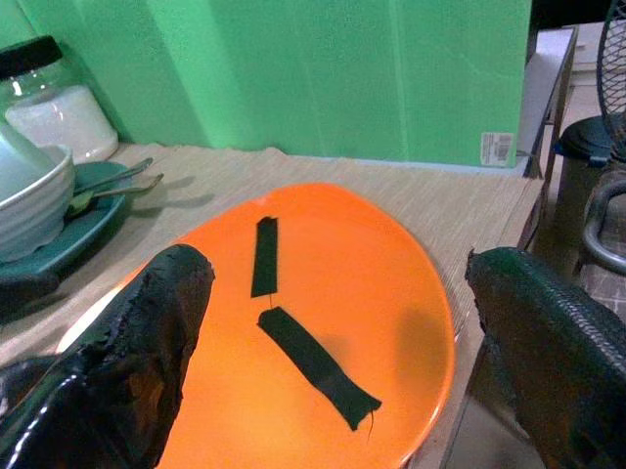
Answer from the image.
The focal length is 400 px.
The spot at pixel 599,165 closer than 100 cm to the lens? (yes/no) Yes
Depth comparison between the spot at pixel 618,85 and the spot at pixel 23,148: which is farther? spot at pixel 618,85
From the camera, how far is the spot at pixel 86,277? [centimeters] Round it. 32
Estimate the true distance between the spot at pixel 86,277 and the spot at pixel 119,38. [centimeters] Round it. 28
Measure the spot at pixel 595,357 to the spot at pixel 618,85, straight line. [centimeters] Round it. 59
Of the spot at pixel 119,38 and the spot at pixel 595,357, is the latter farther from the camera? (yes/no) No
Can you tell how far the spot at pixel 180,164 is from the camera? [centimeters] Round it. 46
